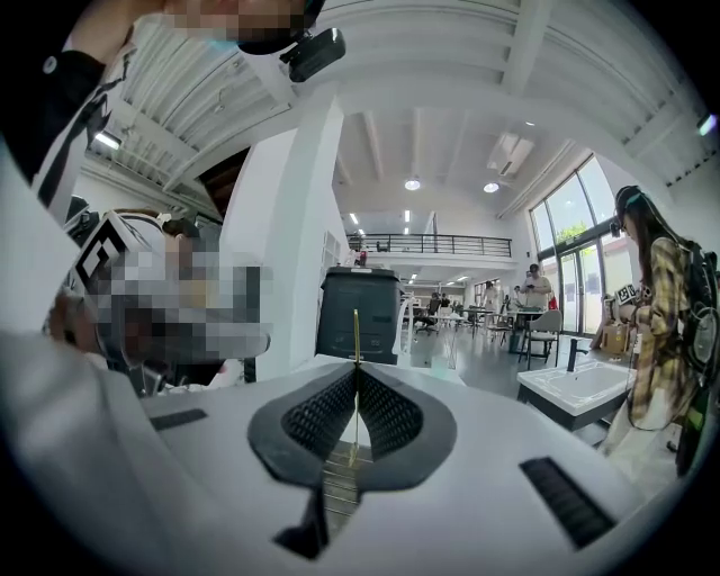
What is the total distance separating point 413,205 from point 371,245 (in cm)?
220.6

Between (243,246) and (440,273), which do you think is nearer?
(243,246)

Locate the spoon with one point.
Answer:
[357,336]

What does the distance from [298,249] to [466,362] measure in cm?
259.2

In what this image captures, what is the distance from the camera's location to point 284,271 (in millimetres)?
731

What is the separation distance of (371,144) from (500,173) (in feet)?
12.692

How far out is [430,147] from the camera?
4.083 m

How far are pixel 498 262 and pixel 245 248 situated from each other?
6909mm

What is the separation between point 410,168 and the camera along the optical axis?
5.157 meters

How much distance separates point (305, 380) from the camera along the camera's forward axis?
0.076 metres

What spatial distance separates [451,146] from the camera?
3.825 m

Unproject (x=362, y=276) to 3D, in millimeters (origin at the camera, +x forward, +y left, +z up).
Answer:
(1096, -25, 35)

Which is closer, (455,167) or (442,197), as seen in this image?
(455,167)

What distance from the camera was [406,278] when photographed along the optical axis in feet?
22.199

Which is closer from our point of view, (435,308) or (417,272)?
(435,308)

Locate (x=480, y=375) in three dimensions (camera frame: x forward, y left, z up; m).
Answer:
(1.624, -1.461, -1.124)

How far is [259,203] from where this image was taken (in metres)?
1.407

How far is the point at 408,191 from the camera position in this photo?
5.811 metres
